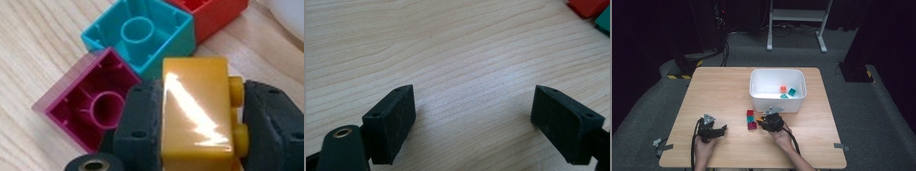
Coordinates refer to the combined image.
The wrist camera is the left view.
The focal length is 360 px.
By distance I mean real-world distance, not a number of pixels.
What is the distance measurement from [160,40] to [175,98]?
0.056m

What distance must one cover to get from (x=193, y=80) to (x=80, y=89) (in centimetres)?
4.7

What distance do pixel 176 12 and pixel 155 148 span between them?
7.6 centimetres

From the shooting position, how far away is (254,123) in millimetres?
88

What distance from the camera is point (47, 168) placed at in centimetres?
13.9

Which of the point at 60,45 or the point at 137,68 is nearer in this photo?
the point at 137,68

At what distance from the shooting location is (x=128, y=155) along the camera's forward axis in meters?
0.075

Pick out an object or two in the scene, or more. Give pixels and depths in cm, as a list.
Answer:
- teal brick [138,30]: 14.4 cm
- magenta brick [90,98]: 12.9 cm

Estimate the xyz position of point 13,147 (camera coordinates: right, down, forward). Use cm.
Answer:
(-5.5, 2.5, 14.7)

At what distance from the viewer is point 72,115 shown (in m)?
0.123

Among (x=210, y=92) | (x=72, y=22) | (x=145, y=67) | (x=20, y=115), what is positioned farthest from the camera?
(x=72, y=22)

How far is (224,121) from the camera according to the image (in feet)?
0.281

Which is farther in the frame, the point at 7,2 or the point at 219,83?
the point at 7,2

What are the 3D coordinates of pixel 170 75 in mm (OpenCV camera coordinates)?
(5, -3, 95)

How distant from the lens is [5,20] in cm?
18.8

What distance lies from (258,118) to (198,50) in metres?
0.075

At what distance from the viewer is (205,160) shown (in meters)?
0.082

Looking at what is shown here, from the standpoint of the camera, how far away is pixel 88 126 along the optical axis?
0.127m
